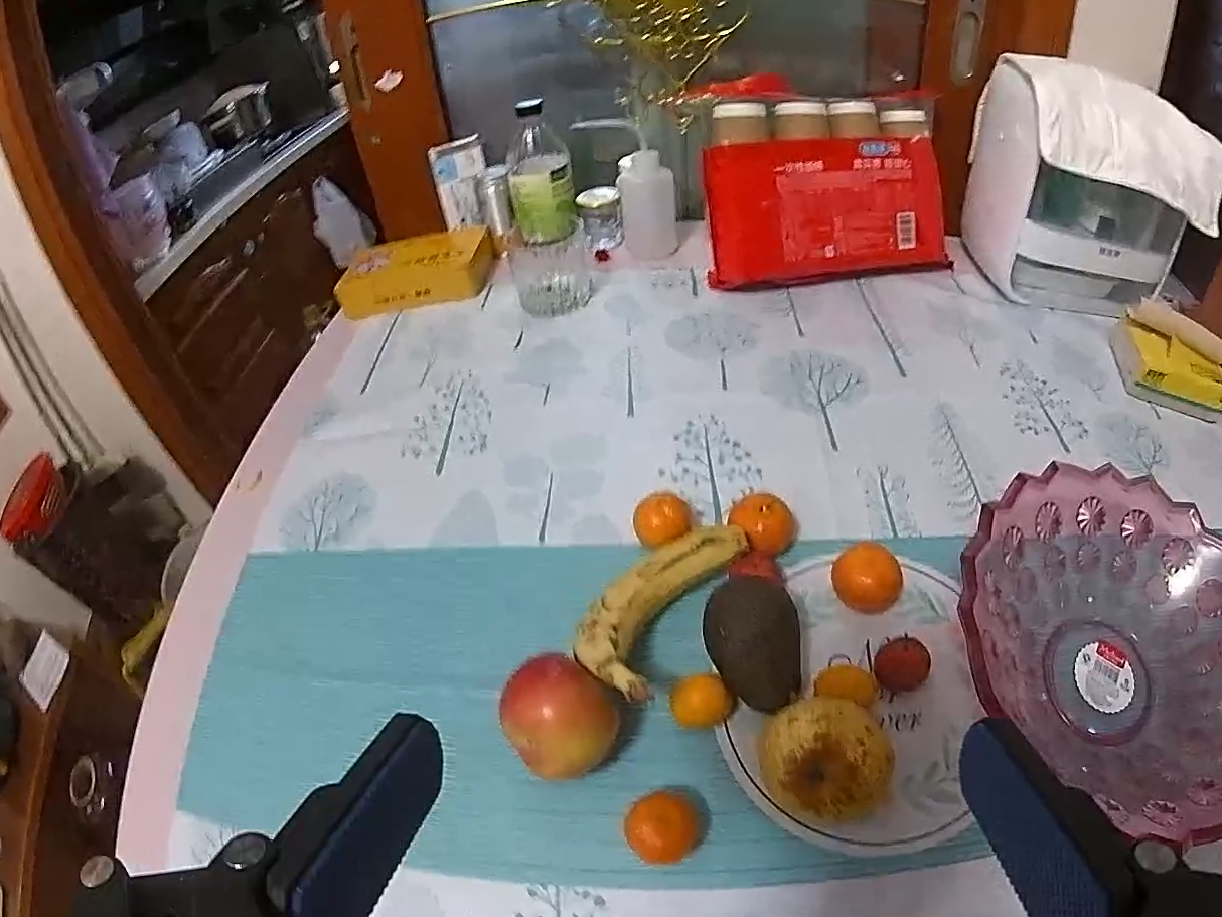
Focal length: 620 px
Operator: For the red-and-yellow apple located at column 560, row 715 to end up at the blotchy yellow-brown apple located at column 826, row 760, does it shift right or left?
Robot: right
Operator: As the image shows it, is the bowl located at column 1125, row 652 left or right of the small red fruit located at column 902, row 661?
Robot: right
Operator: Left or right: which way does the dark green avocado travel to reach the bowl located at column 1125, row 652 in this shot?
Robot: right
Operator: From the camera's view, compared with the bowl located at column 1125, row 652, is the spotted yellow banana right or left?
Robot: left
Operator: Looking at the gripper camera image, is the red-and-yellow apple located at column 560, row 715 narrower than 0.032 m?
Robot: no
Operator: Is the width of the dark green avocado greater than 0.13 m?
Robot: no
